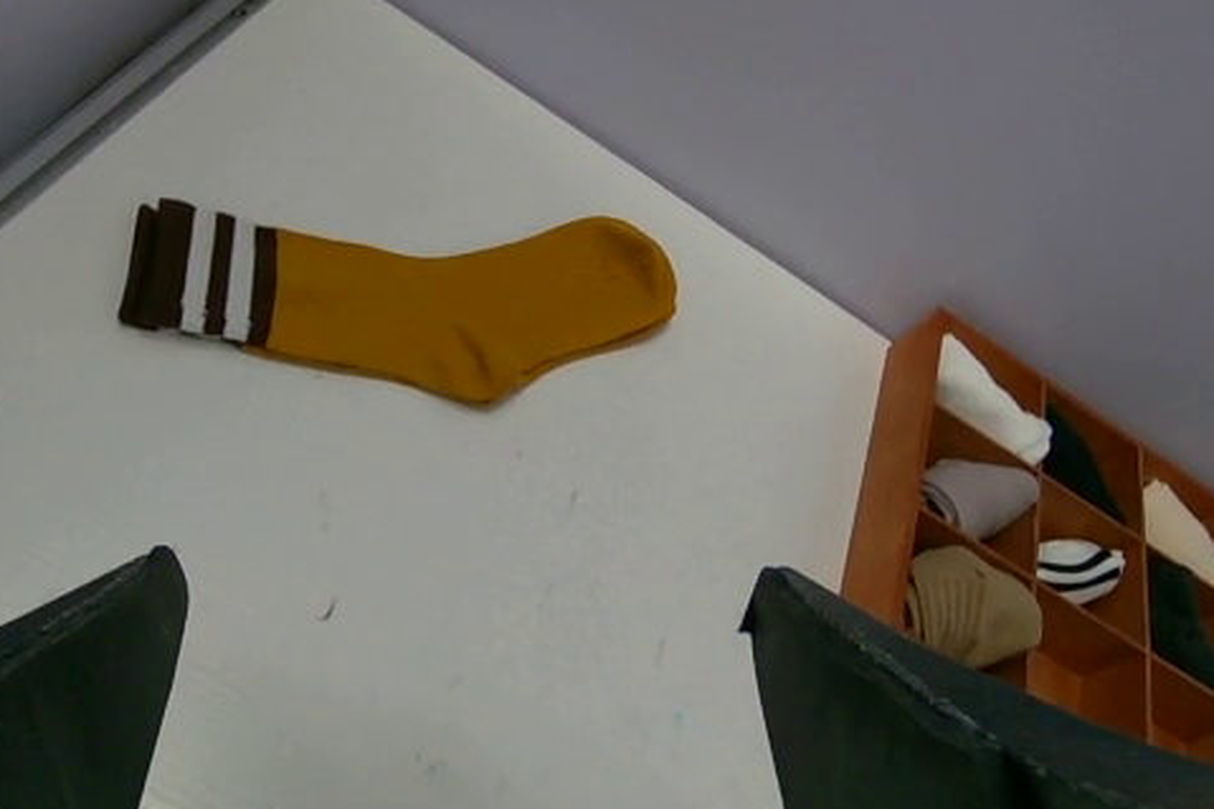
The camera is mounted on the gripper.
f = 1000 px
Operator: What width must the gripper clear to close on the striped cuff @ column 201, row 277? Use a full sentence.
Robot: In reality, the striped cuff @ column 201, row 277 is 67 mm wide.
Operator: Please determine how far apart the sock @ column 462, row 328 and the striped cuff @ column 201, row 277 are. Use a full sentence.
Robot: The vector from the sock @ column 462, row 328 to the striped cuff @ column 201, row 277 has a length of 134 mm.
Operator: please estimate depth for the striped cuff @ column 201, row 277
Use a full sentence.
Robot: The striped cuff @ column 201, row 277 appears at a camera distance of 474 mm.
